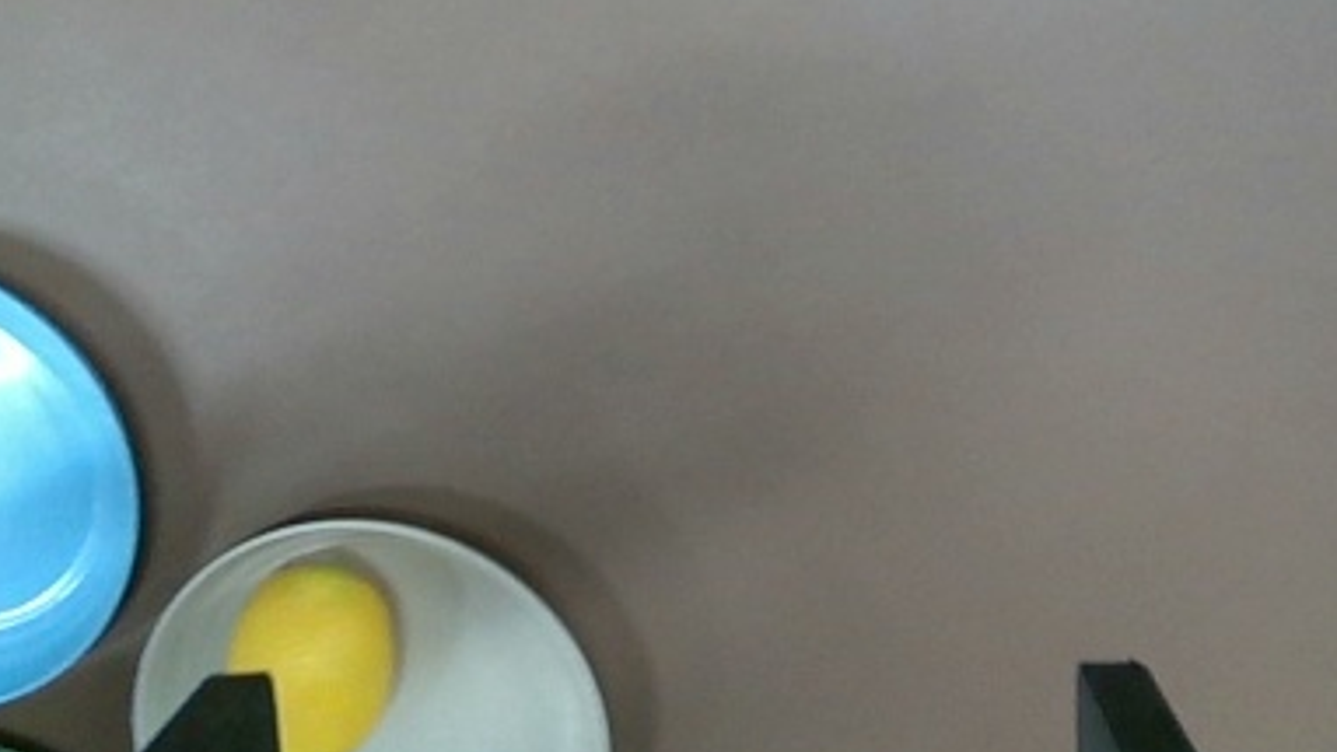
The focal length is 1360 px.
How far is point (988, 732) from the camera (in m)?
0.557
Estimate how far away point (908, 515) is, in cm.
54.1
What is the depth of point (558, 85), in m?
0.516
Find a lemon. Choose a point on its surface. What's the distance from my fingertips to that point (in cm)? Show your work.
Where the fingertips would meet: pixel (682, 687), depth ≈ 16.4 cm
Lemon: pixel (313, 662), depth ≈ 50.8 cm
Forward = object depth - fingertip depth = 50.8 - 16.4 = 34.4 cm
Right of the fingertips ≈ -16.2 cm
Down from the fingertips ≈ 11.7 cm
Total distance = sqrt(forward^2 + right^2 + down^2) = sqrt(34.4^2 + (-16.2)^2 + 11.7^2) = 39.8 cm
